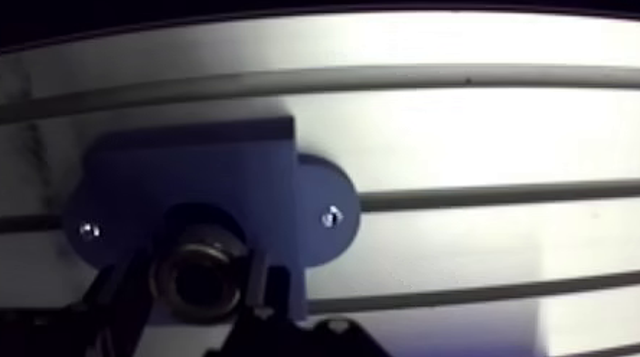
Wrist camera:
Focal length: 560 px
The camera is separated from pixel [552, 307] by 24.4 cm.
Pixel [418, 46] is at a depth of 19.2 cm.
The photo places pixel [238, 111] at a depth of 19.9 cm.
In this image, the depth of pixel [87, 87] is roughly 19.2 cm.
